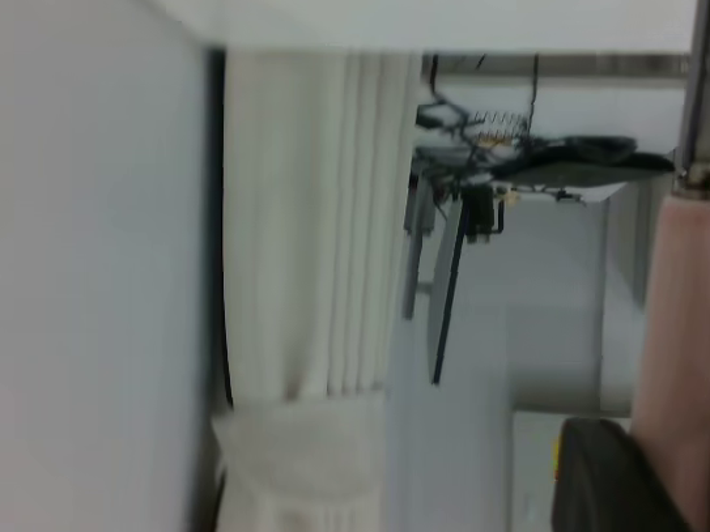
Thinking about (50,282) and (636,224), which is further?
(636,224)

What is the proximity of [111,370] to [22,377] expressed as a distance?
124 mm

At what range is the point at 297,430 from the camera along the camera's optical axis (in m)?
0.816

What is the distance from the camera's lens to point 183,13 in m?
0.685

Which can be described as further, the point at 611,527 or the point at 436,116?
the point at 436,116

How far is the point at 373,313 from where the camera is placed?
863 mm

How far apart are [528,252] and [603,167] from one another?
1.750 meters

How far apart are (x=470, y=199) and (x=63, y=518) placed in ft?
6.785

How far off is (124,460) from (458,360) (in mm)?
2945

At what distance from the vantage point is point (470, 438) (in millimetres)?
3534

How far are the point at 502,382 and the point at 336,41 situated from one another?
9.687ft

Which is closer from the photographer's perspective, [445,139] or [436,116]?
[436,116]

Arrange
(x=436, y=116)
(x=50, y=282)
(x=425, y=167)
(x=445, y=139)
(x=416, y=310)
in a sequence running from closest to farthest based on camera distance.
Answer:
(x=50, y=282) → (x=436, y=116) → (x=445, y=139) → (x=425, y=167) → (x=416, y=310)

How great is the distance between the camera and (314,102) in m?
0.794

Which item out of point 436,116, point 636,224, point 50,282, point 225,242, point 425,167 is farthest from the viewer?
point 636,224

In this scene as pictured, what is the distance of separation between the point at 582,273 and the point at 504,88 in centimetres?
235.7

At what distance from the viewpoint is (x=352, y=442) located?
0.841 meters

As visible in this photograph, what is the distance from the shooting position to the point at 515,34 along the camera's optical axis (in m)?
0.679

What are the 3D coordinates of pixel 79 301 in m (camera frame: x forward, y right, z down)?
(0.587, -0.204, 0.026)

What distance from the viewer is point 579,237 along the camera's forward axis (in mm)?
3446

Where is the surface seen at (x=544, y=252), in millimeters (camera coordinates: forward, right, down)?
(3473, 822, -57)

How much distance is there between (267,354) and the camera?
2.648ft

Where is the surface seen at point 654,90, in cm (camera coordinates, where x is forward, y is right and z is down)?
(119.2, 44.3, -26.0)
